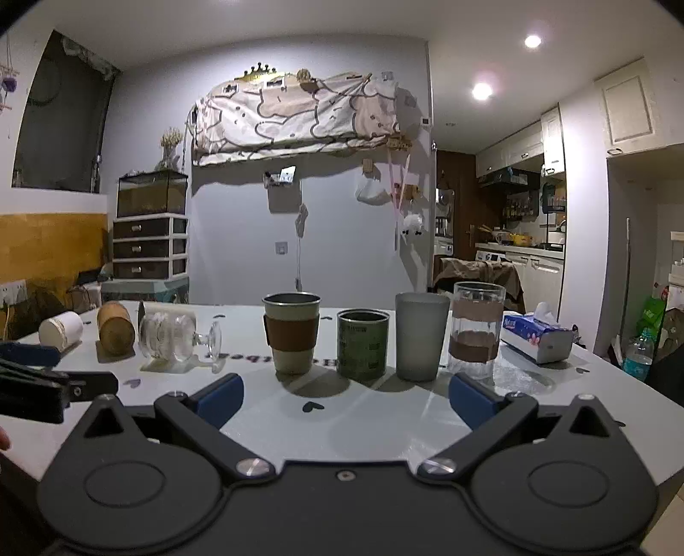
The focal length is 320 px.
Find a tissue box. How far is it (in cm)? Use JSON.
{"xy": [540, 340], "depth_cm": 43.9}
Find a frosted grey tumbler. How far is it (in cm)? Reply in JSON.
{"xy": [421, 313], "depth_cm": 39.2}
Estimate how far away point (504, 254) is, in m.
2.648
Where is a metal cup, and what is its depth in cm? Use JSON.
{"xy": [362, 329], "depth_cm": 41.1}
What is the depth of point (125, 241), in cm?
114.4
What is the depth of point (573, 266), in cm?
164.8
